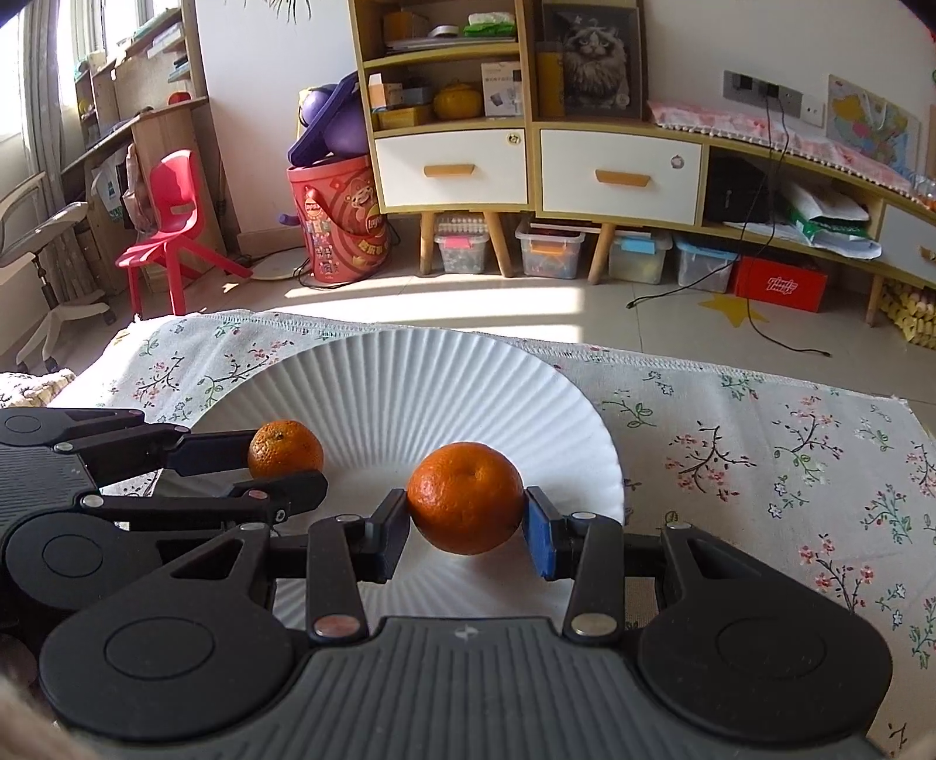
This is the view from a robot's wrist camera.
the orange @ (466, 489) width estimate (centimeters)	3.6
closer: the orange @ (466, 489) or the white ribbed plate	orange
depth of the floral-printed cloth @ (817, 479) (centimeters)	18.8
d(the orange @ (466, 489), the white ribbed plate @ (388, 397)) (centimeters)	11.5
